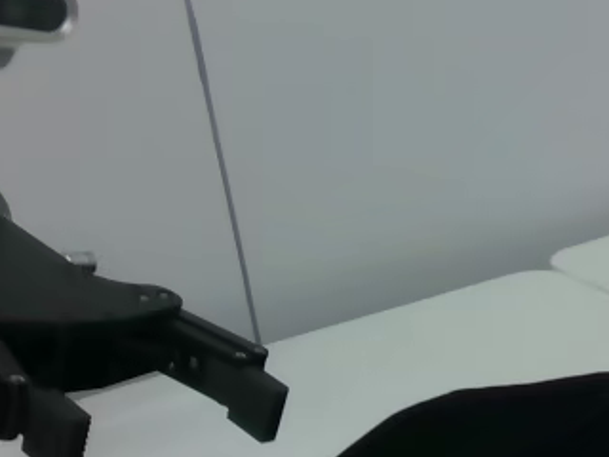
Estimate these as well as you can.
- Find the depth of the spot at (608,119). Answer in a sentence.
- That's 93.0 cm.
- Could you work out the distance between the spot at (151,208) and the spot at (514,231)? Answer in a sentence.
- It comes to 29.6 cm.
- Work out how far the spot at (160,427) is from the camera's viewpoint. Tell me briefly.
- Looks like 71.9 cm.
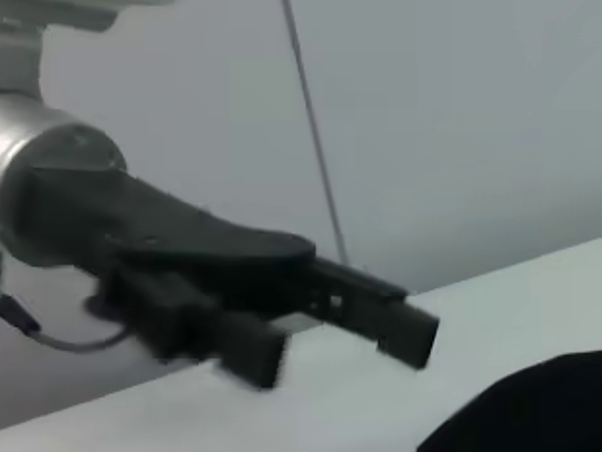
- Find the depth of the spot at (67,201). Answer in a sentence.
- That's 47.8 cm.
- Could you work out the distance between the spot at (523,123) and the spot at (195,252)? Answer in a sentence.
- It comes to 49.0 cm.
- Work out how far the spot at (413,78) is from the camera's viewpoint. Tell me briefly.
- Looks like 86.1 cm.
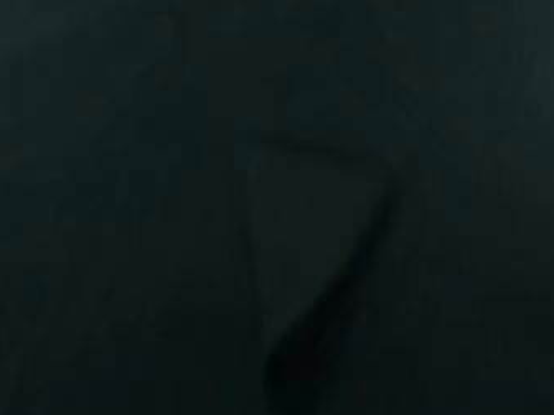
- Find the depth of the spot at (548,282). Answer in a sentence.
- That's 27.6 cm.
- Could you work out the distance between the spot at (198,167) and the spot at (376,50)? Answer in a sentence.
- It comes to 7.4 cm.
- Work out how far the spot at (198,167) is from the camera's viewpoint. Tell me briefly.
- Looks like 35.3 cm.
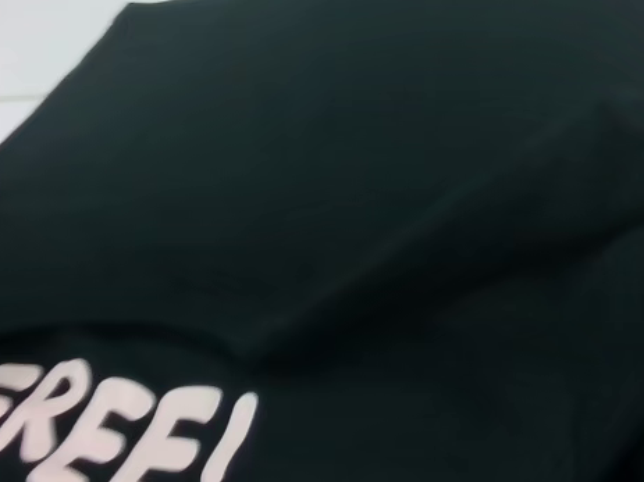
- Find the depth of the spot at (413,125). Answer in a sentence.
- That's 42.1 cm.
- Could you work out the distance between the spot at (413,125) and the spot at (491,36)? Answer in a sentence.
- It comes to 7.5 cm.
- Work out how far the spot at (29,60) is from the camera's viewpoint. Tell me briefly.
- Looks like 76.4 cm.
